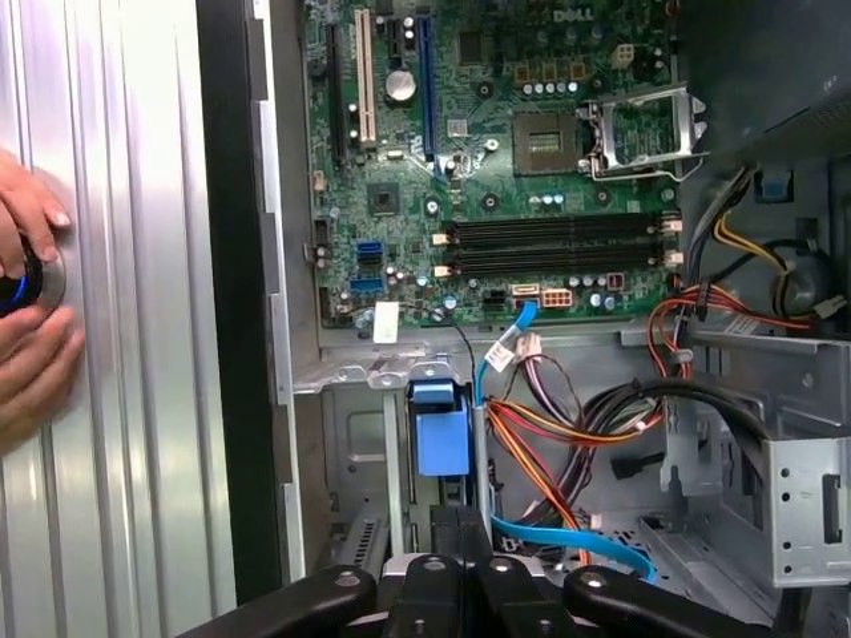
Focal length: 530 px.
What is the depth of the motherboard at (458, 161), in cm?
34.4
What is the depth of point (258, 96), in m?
0.204
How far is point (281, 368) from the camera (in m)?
0.210
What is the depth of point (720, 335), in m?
0.298
